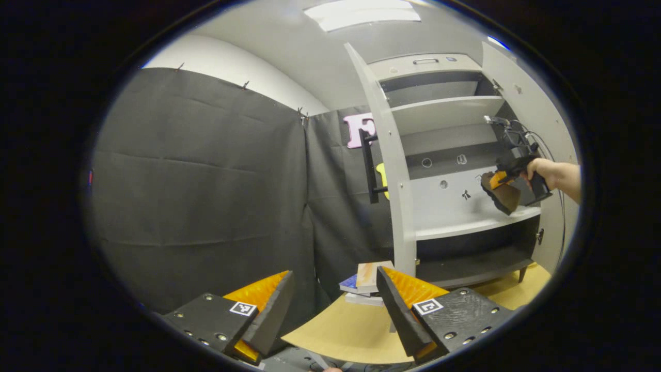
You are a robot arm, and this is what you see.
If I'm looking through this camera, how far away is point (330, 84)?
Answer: 252.2 cm or so.
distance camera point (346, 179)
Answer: 122.7 cm, roughly.
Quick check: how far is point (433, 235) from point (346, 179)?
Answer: Somewhere around 88.2 cm.
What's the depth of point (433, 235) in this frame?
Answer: Close to 39.4 cm.
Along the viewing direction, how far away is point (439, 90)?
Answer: Maybe 50.5 cm.
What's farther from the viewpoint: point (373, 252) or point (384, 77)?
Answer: I think point (373, 252).
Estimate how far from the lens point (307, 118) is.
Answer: I'd say 145.0 cm.
